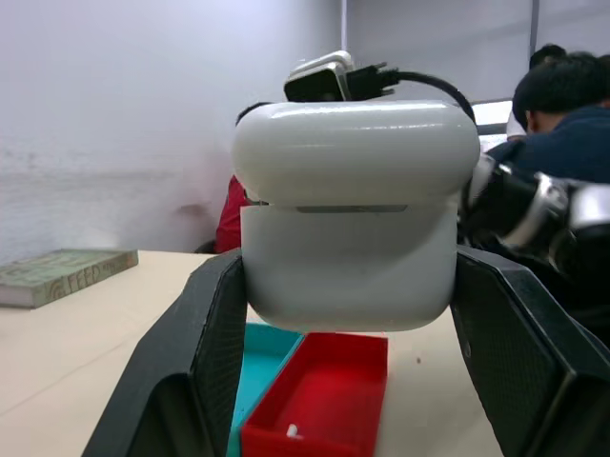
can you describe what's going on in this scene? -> a gripper with dark fingers is holding a glossy white case up close to the camera, above a light-coloured table. on the table there's a book, plus a red tray and a teal one side by side. a few people are in the background near pale walls.
how far between the spot at (299, 130) and the white case at (355, 214)
Give it in centimetres. No need to be exact. Leave out the unit. -> 2
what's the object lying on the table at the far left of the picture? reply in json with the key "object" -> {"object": "book"}
Is the spot at (295, 177) nearer to the point the photo was taken from than the spot at (574, 235)? Reply YES or NO. -> YES
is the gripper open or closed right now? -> partly open, gripping something
